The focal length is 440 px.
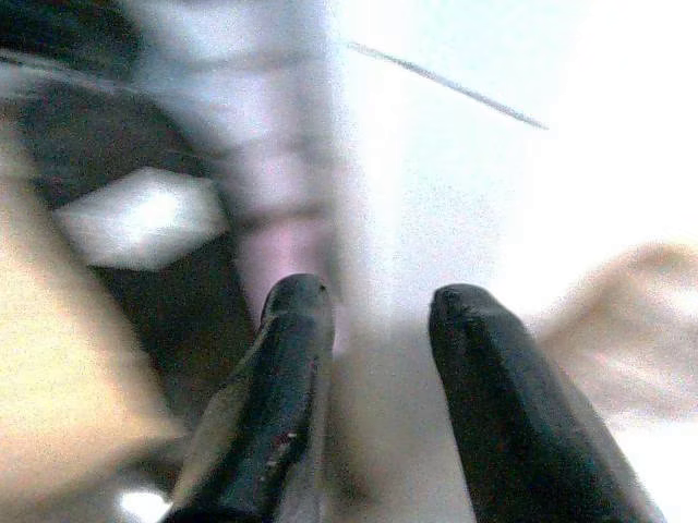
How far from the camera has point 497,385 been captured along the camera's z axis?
6.5 centimetres

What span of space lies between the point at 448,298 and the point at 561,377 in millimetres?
29

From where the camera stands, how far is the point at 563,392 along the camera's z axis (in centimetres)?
6.3

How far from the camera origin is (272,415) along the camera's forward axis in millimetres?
59

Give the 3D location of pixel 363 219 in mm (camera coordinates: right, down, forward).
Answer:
(9, -22, 263)

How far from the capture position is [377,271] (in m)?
0.280

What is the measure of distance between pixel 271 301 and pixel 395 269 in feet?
0.613

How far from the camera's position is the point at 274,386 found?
0.062m

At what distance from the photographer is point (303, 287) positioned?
0.312ft

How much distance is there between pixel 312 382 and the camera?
6.5cm

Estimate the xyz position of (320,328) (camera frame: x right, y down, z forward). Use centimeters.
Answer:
(-0.5, 1.3, 8.0)

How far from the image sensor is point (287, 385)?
0.206ft

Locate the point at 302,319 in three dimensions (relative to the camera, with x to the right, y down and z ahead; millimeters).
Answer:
(-8, 12, 79)

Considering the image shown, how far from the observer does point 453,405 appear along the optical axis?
0.079 metres
